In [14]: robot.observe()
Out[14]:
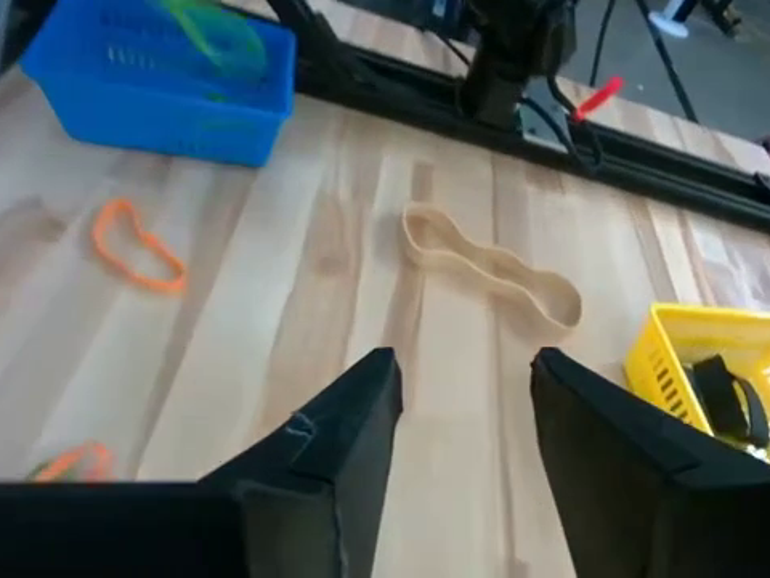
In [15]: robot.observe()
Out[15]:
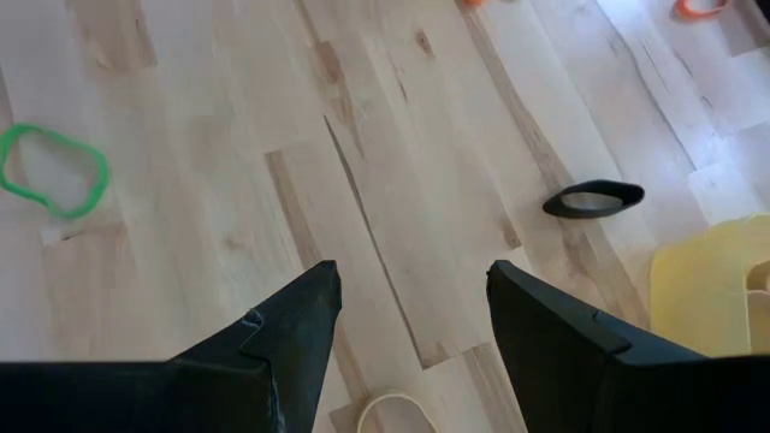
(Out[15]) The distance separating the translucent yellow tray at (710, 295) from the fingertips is 19.1 cm.
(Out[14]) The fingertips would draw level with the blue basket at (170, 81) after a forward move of 34.5 cm.
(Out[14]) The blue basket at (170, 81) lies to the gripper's left.
